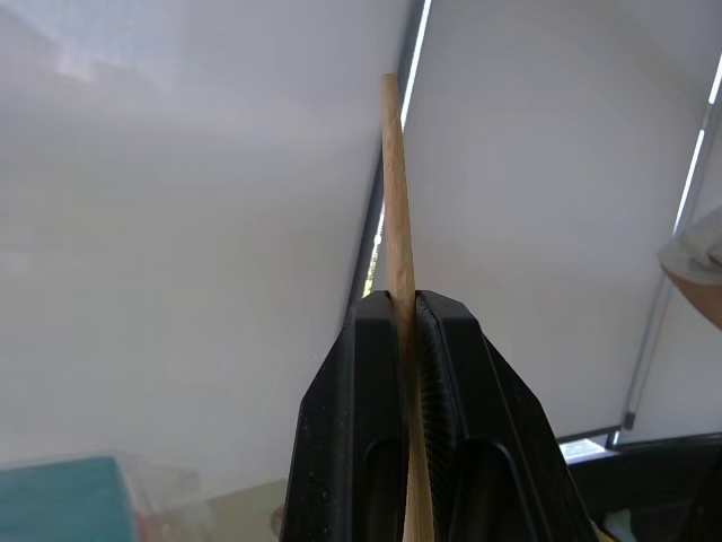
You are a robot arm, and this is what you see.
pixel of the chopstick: (395, 215)
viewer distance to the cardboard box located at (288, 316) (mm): no cardboard box visible
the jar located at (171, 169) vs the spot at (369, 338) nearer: no jar in this image
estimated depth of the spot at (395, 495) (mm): 62
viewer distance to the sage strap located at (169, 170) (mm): no sage strap in this image
